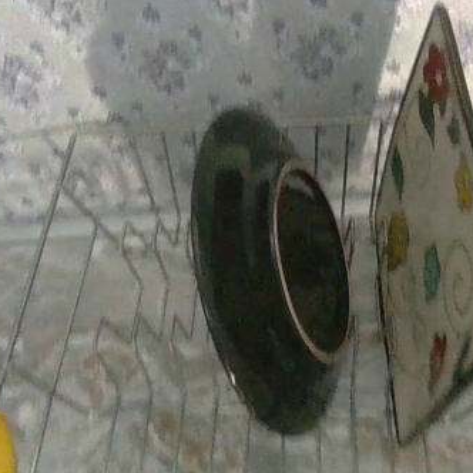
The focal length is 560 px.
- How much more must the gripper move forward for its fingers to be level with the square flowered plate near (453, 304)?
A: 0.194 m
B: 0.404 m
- A: 0.194 m
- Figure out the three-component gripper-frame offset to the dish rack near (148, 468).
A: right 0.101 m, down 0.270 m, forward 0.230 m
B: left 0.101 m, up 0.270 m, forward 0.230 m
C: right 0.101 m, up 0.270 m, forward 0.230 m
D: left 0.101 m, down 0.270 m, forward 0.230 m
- D: left 0.101 m, down 0.270 m, forward 0.230 m
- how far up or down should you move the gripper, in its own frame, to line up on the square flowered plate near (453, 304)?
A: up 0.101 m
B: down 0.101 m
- B: down 0.101 m
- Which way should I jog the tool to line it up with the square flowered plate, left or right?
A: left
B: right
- B: right
